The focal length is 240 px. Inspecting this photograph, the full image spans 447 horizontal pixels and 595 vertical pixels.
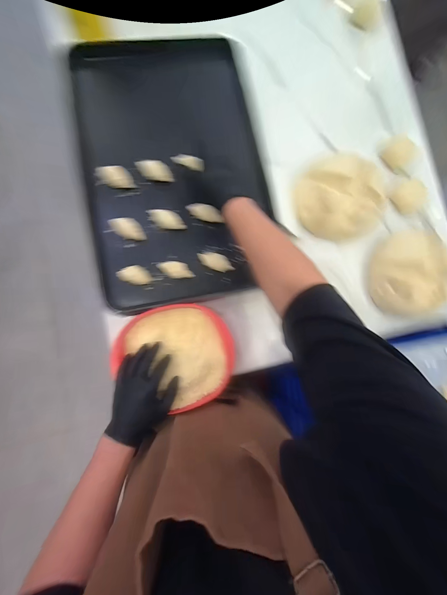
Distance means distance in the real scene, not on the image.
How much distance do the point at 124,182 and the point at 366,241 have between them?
599 millimetres

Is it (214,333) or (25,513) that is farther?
(25,513)

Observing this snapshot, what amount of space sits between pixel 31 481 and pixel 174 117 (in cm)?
205.6

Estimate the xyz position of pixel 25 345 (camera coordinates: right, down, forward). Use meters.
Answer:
(-1.173, 0.282, 1.402)

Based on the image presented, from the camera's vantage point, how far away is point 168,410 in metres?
0.449

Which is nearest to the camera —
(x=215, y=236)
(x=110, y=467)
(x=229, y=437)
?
(x=229, y=437)

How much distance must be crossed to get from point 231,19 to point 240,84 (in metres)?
0.358

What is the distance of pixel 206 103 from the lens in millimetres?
566

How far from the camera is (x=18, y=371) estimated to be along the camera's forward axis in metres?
1.394

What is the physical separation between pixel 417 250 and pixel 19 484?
224.7 cm

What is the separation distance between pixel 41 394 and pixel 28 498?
591 millimetres

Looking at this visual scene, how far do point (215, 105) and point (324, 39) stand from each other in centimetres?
48.6

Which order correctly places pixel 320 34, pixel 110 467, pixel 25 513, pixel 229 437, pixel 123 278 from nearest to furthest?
pixel 229 437 → pixel 110 467 → pixel 123 278 → pixel 320 34 → pixel 25 513

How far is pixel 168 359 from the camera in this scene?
1.586 ft

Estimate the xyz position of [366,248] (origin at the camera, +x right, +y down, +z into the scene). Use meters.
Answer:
(0.370, -0.126, 0.610)

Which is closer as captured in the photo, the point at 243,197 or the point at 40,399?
the point at 243,197

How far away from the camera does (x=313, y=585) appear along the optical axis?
0.473 ft

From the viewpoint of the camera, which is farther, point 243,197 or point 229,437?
point 243,197

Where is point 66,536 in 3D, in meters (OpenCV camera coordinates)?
(-0.219, 0.333, 0.330)

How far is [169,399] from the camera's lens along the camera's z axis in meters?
0.447

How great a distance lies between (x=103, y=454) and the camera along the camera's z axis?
0.394 m

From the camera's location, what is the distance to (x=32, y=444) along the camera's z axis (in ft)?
4.761

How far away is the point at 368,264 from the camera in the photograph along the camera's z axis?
2.032 ft
